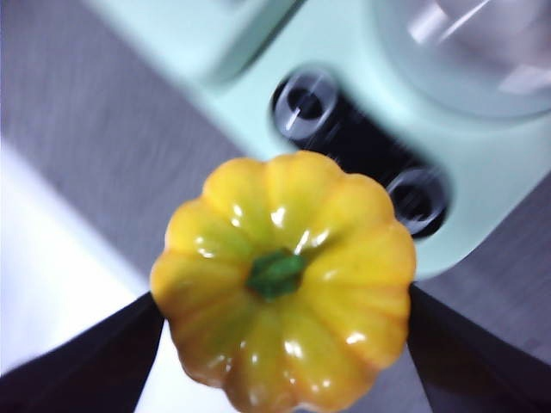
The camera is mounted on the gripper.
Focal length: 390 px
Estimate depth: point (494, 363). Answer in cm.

7.6

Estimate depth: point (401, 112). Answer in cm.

24.5

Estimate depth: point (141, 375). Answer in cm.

10.5

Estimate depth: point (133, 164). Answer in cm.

33.4

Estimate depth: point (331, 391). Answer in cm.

9.2

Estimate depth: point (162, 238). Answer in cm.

33.2

